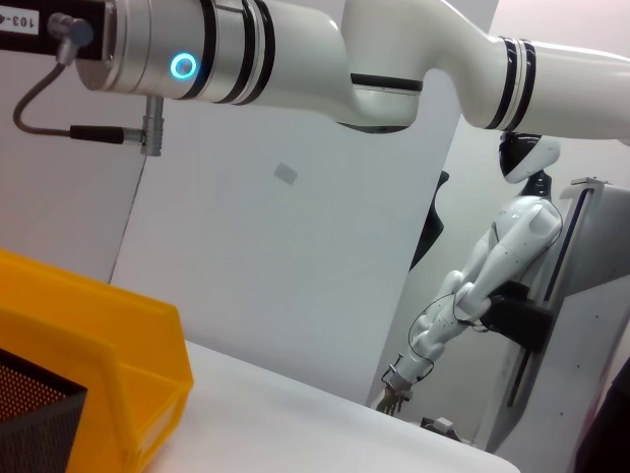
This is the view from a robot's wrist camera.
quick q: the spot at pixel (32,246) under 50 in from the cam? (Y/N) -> Y.
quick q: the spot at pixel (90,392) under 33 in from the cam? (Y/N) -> Y.
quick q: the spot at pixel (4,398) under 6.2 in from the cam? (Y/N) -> N.
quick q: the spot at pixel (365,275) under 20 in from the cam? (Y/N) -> N.
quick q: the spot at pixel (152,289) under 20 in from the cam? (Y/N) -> N.
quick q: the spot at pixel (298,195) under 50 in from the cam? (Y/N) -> Y.
